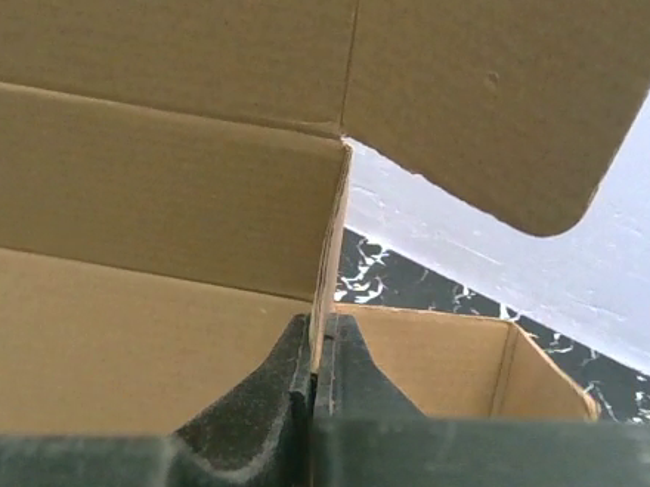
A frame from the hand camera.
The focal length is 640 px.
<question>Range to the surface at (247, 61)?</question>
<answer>13.6 cm</answer>
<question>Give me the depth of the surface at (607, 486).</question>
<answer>3.1 cm</answer>
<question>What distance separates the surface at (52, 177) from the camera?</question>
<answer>16.8 cm</answer>
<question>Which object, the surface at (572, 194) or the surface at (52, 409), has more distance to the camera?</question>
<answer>The surface at (52, 409)</answer>
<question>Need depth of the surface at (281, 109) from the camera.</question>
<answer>14.2 cm</answer>
